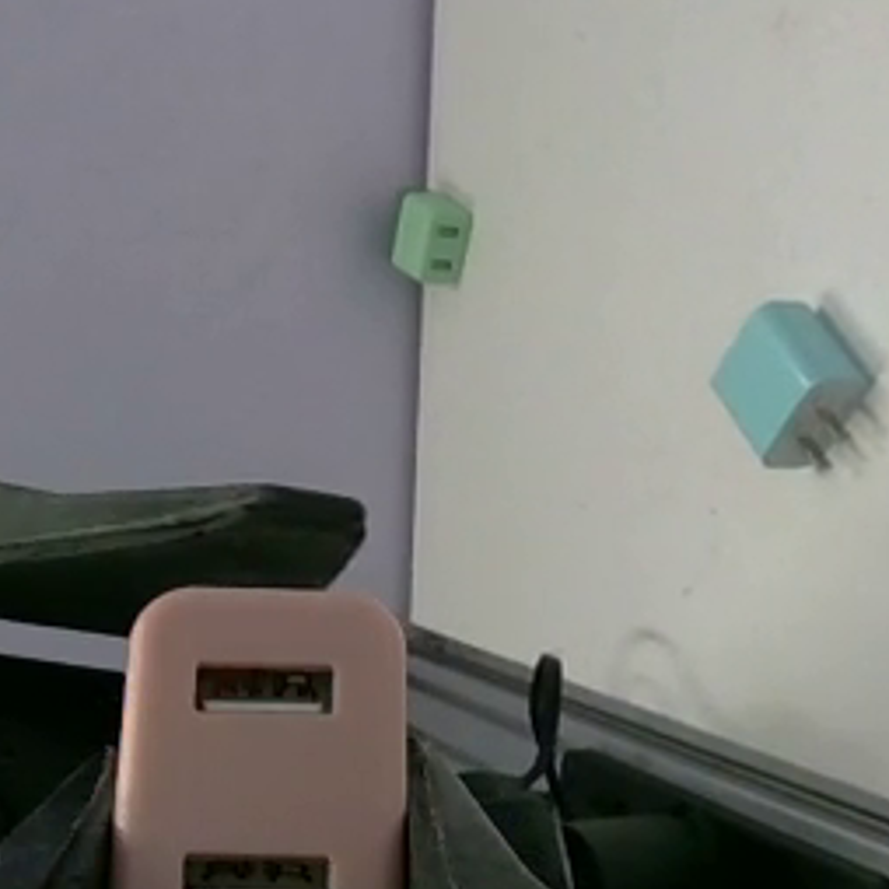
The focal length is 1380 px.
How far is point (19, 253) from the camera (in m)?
0.708
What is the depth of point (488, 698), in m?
0.724
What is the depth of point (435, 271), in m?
0.740
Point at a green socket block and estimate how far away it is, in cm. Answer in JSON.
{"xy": [435, 222], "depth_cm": 72.5}
